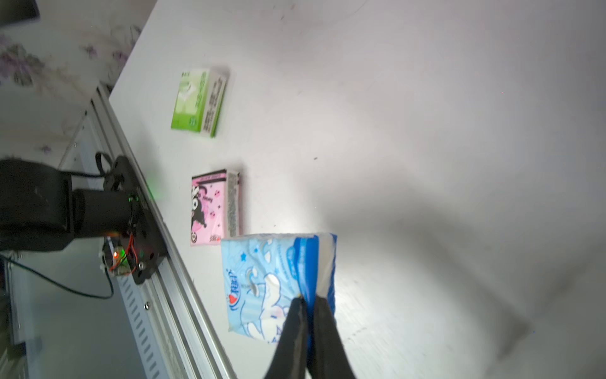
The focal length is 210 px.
Given the location of the pink pack @ (215,187), the move that brings the boxed blue pack @ (276,267) there in camera terms is 76 millimeters left, 36 millimeters up and 114 millimeters forward.
In image terms, the vertical direction the pink pack @ (215,187) must move to reach the green tissue pack @ (203,83) is up.
Pushing the green tissue pack @ (203,83) to the boxed blue pack @ (276,267) moves it, in depth from the camera, closer
